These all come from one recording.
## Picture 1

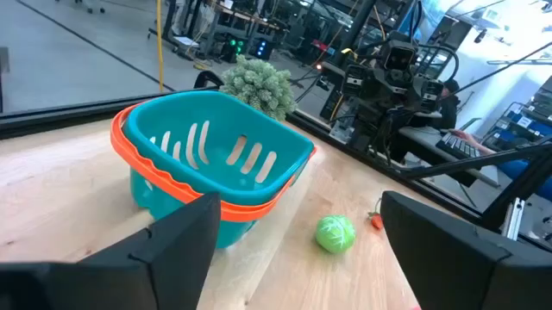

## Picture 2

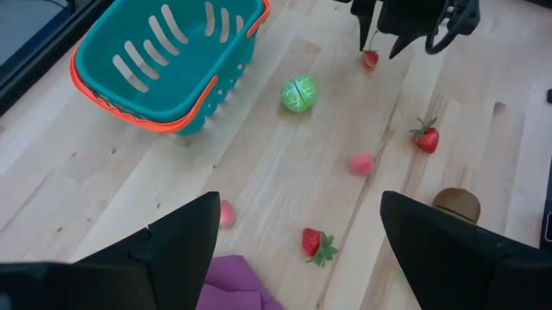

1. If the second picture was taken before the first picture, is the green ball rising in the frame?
no
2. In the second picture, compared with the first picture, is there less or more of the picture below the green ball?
more
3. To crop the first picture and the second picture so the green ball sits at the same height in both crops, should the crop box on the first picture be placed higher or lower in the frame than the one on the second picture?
lower
